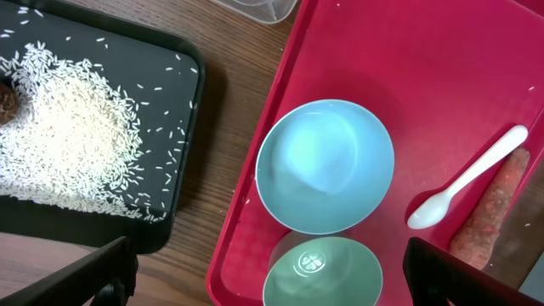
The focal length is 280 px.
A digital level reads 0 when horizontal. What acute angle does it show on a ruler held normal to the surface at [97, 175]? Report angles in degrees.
85 deg
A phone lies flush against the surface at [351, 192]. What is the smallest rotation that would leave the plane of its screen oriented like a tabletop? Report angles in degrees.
74 deg
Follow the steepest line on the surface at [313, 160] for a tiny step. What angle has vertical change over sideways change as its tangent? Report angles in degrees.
1 deg
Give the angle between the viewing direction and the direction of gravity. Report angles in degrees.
17 deg
